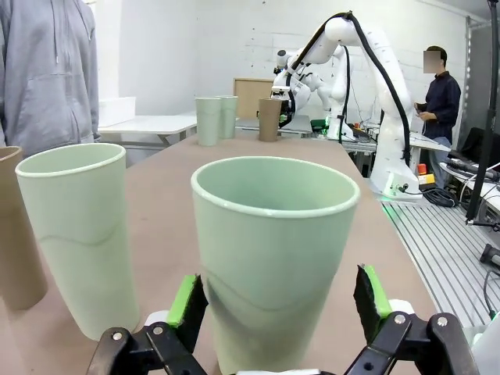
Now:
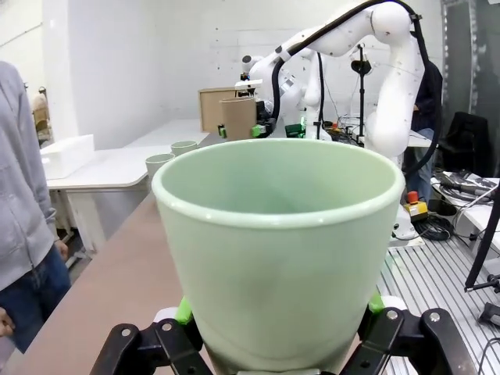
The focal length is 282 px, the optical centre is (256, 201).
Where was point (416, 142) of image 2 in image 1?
[430, 146]
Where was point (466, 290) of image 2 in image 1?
[467, 223]
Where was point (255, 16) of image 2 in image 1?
[291, 21]
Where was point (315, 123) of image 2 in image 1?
[338, 117]
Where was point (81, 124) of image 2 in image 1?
[122, 90]
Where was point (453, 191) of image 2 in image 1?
[459, 170]
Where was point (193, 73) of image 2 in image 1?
[227, 67]
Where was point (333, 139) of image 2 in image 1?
[354, 134]
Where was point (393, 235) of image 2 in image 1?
[402, 191]
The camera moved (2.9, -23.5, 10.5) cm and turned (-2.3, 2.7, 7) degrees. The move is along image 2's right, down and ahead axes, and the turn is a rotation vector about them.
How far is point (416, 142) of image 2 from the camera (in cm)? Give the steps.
Same point in image 1: (430, 146)
Lens distortion: too large to triangulate
Depth by eye ≈ 179.1 cm
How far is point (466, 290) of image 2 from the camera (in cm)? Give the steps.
Same point in image 1: (467, 223)
Lens distortion: too large to triangulate
Depth by eye ≈ 49.2 cm
